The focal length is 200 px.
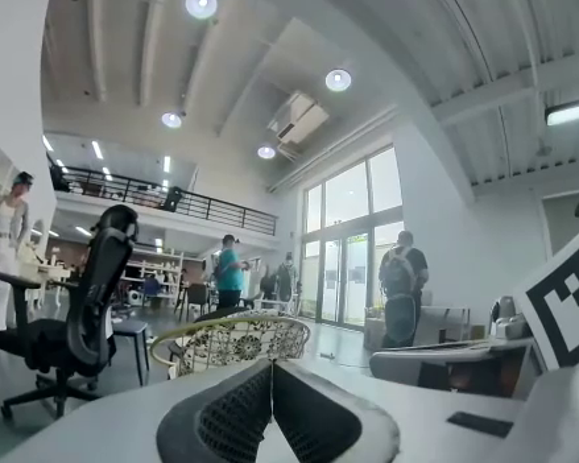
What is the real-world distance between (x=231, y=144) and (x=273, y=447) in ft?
22.009

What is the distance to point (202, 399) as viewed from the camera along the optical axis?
53 mm

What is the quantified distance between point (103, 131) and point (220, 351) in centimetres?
653.0

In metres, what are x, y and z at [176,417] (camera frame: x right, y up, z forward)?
(-0.036, -0.060, 0.042)

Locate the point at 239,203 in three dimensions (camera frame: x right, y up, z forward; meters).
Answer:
(-1.565, 0.899, 6.214)

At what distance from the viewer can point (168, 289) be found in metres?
4.550

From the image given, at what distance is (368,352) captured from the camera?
2545mm

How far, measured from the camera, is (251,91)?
4.634m

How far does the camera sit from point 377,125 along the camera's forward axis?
4.405 m

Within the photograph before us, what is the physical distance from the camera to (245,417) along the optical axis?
65 millimetres

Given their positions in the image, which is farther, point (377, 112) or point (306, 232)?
point (306, 232)

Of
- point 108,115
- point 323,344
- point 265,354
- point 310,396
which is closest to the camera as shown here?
point 310,396

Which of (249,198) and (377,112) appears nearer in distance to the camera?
(377,112)

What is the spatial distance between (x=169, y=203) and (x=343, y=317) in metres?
5.628

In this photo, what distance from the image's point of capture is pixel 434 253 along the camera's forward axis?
9.788 feet

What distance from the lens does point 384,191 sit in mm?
4466

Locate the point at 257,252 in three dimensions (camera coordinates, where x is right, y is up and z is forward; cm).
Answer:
(-103.9, -68.7, 648.4)

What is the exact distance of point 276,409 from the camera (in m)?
0.081

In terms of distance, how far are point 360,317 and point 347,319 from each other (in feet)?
1.207

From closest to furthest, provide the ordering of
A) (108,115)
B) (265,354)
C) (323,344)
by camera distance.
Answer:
(265,354) < (323,344) < (108,115)

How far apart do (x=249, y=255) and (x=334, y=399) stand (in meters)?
6.492

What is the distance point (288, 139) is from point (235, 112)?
5.337 ft
